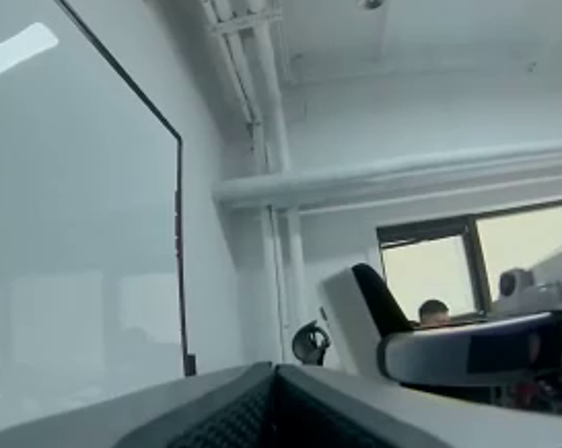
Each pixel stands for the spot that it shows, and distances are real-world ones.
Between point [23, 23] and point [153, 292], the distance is 52 cm.
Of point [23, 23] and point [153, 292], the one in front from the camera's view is point [23, 23].
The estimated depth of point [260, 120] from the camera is 248 cm.
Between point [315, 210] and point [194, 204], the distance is 112 cm.
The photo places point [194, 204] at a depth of 173 cm.
